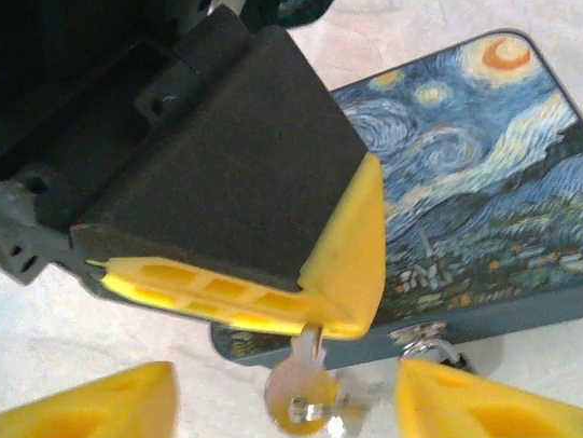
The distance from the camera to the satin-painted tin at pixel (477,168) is 17.9 centimetres.
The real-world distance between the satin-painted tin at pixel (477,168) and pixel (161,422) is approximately 15.4 centimetres.
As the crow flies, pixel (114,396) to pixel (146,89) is 5.5 centimetres.
